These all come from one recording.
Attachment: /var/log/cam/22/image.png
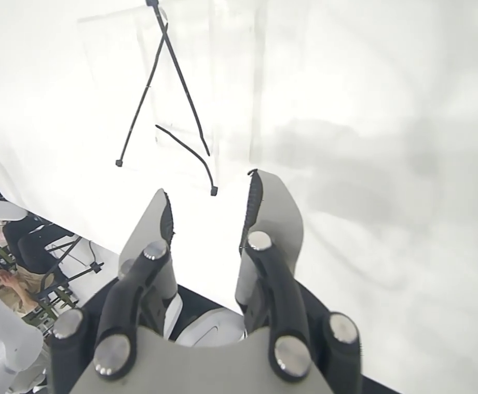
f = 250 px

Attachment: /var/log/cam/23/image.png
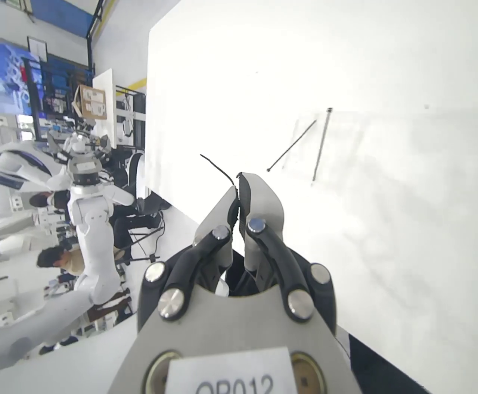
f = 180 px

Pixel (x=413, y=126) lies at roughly 18 cm from the camera.
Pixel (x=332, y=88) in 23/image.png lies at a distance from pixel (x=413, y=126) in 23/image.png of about 10 cm.
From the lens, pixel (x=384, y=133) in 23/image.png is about 19 cm away.
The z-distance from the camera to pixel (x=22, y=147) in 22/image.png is 34 cm.
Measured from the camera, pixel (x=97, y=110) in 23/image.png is 133 cm away.
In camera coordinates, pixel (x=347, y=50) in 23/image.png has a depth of 21 cm.
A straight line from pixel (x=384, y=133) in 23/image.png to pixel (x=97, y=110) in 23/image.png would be 184 cm long.
